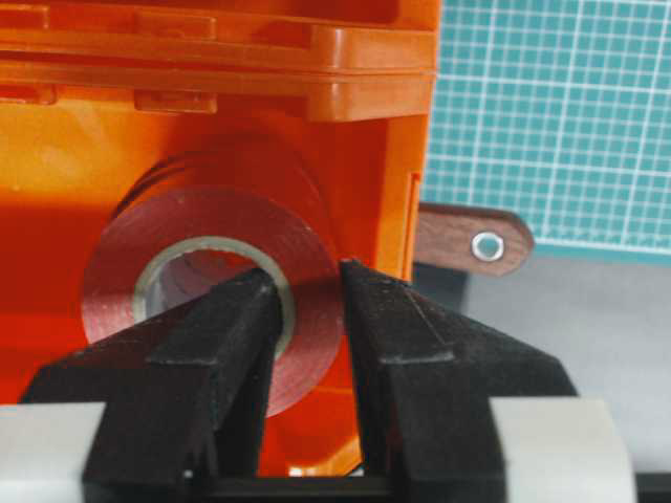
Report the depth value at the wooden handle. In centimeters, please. 26.8
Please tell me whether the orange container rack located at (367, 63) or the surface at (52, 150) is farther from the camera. surface at (52, 150)
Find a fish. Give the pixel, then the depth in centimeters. no fish visible
